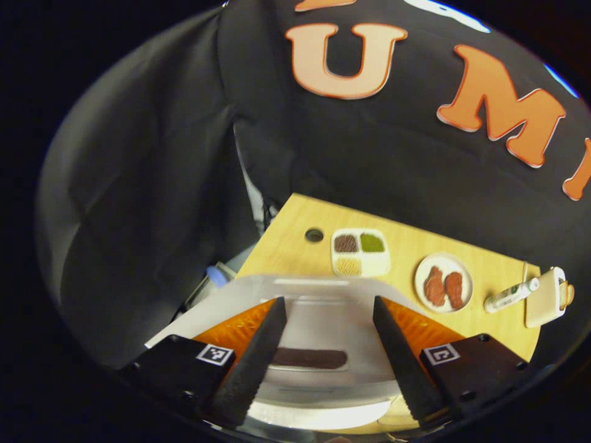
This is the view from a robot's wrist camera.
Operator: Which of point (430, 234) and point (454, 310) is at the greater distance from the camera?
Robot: point (430, 234)
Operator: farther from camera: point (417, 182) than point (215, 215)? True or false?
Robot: false
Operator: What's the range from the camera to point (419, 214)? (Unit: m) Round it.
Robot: 0.56
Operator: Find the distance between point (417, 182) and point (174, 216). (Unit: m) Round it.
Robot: 0.81
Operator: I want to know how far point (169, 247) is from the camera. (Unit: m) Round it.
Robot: 0.64
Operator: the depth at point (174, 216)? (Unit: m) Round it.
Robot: 0.62
